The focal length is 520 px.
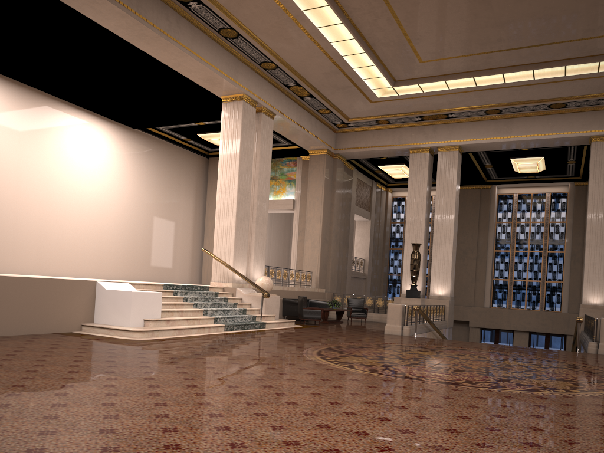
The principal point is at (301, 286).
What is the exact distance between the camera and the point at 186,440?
3441 millimetres

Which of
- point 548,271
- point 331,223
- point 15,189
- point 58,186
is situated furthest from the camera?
point 548,271

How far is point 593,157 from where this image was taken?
16260 millimetres

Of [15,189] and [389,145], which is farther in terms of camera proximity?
[389,145]

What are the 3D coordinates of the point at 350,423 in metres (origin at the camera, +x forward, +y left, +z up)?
(4.13, -0.39, -1.09)

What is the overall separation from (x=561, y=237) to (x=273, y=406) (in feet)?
73.2

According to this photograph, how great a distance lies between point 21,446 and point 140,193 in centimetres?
1685

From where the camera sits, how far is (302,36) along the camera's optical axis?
1293cm

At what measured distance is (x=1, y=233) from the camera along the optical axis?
46.9ft

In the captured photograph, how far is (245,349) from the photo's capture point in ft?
28.0

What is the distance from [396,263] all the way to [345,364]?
1962cm

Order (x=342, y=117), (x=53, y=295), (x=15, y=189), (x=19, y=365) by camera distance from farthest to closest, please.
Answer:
(x=342, y=117), (x=15, y=189), (x=53, y=295), (x=19, y=365)

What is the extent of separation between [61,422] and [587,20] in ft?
43.6

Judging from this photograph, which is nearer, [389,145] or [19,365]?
[19,365]

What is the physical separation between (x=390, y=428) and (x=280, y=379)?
209cm

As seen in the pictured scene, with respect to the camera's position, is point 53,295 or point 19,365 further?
point 53,295

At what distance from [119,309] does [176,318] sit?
4.01 ft

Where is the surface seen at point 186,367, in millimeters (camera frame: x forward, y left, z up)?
(6350, 1416, -997)

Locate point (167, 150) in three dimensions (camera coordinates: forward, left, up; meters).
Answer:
(20.03, 5.17, 5.24)

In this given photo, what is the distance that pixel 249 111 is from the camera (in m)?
14.8

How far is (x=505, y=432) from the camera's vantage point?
4.16 metres

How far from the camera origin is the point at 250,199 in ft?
50.8

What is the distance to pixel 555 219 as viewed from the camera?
23.3m
